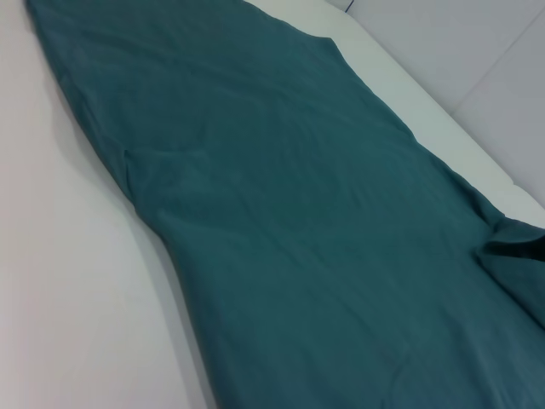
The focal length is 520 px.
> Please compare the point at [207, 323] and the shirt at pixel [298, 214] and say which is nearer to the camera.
the point at [207, 323]
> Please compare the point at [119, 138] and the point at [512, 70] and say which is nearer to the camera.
the point at [119, 138]
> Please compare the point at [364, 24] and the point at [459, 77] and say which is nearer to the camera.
the point at [459, 77]
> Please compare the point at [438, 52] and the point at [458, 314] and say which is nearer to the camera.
the point at [458, 314]
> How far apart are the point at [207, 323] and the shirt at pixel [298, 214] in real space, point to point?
5.8 in
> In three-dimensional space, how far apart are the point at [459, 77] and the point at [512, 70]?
4.0 in
